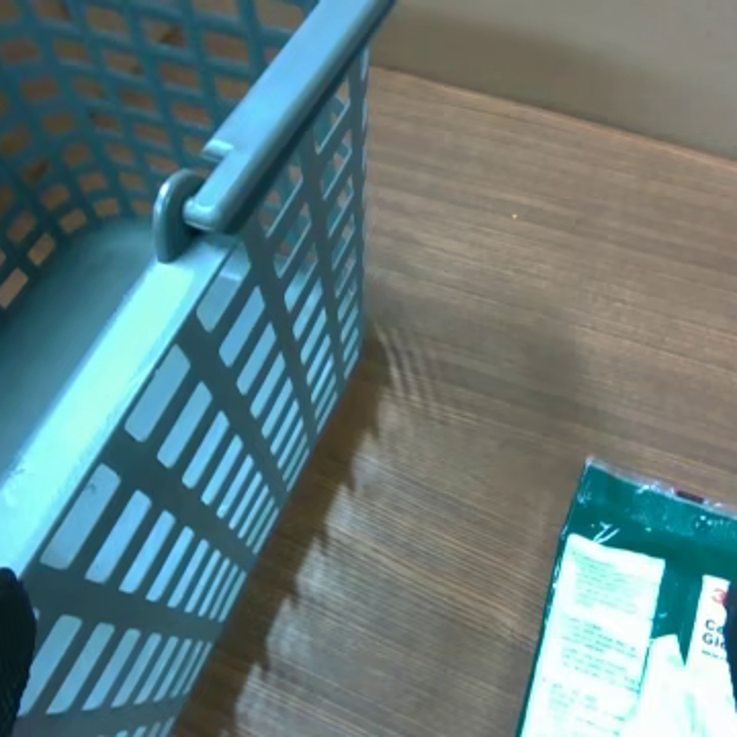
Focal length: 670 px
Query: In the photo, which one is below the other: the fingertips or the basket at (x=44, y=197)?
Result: the fingertips
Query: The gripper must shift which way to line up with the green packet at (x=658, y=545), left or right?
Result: right
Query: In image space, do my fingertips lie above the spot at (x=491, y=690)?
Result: yes
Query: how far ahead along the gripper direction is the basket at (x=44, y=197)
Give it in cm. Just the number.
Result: 37.4
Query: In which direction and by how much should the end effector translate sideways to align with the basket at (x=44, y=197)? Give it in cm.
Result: 22.5 to the left
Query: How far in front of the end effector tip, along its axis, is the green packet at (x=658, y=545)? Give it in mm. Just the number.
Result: 210
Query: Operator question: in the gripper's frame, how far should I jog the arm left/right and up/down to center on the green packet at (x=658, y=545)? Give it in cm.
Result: 15.0 to the right; 17.1 down
